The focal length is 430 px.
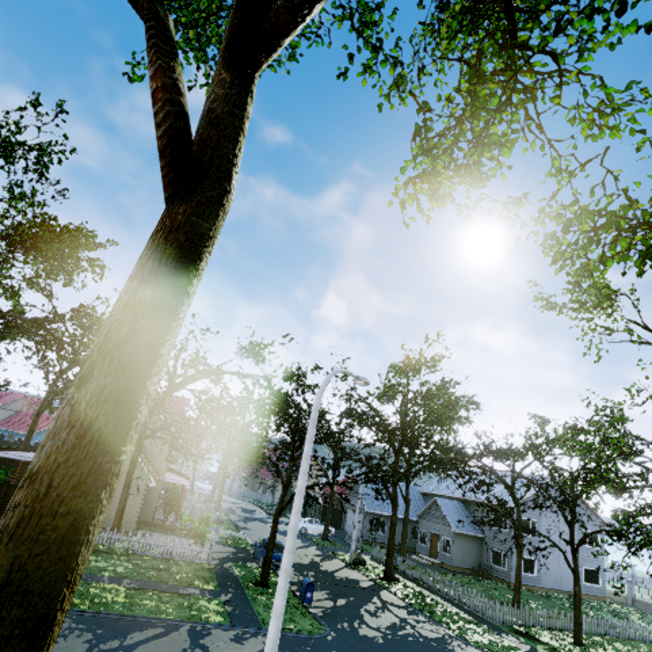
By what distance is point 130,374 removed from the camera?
5.28 meters

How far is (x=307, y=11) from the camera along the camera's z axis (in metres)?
6.95

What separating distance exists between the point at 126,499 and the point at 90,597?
28.0 feet

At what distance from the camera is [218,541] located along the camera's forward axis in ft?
103

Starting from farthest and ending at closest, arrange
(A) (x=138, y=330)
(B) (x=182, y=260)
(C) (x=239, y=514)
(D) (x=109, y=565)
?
(C) (x=239, y=514) → (D) (x=109, y=565) → (B) (x=182, y=260) → (A) (x=138, y=330)

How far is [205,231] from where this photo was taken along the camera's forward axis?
6.22 m

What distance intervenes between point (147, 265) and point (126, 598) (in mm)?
16370

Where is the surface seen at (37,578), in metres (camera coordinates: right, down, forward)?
(-2.92, 2.54, 4.33)

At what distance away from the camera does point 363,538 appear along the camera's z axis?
45145 millimetres

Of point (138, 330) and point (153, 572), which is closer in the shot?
point (138, 330)

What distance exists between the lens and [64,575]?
14.8 ft

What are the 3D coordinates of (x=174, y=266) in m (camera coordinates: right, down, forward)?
(-2.07, -0.81, 5.82)

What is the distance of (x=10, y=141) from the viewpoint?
23.3 m

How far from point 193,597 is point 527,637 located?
57.0 ft

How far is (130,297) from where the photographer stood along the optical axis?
555cm

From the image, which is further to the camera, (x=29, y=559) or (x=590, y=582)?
(x=590, y=582)

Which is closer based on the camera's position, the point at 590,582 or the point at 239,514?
the point at 590,582

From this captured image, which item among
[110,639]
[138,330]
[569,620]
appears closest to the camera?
[138,330]

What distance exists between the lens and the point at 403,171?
13.2 meters

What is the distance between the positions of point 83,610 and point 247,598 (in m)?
7.36

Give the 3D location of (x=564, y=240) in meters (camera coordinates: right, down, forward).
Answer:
(4.28, -1.55, 7.91)

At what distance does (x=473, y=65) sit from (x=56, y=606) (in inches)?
517

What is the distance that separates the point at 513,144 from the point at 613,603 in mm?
44016
